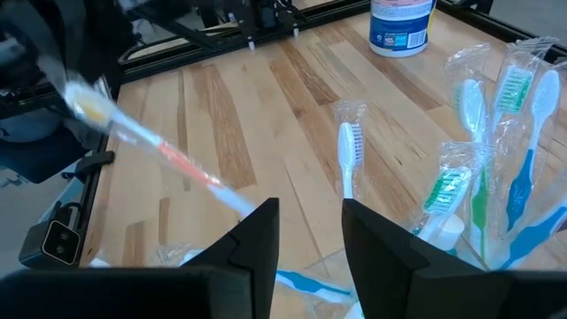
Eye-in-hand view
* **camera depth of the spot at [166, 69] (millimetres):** 652
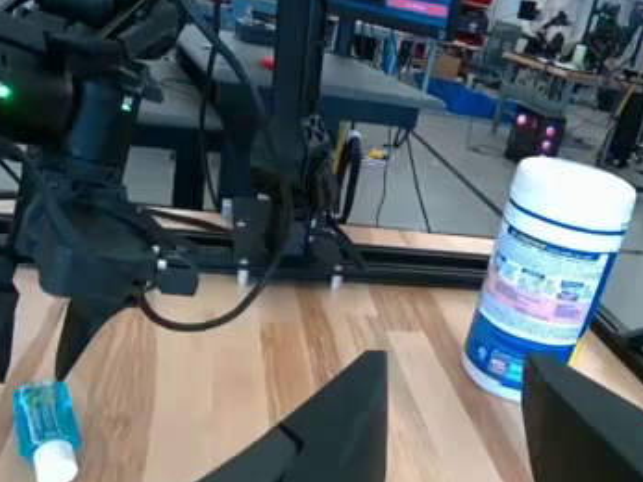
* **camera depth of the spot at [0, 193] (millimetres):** 766
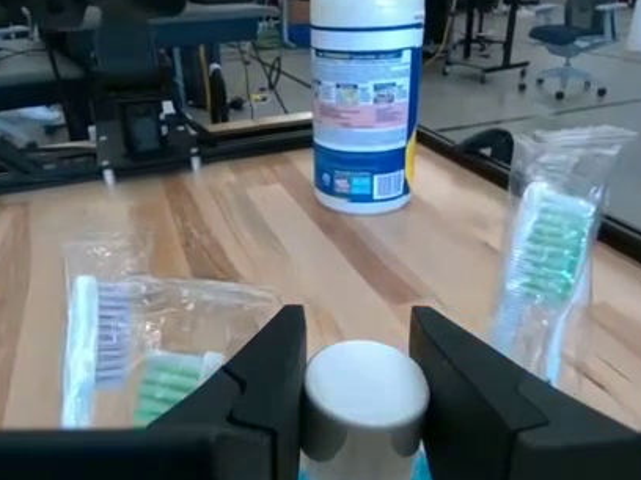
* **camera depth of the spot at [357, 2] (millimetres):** 441
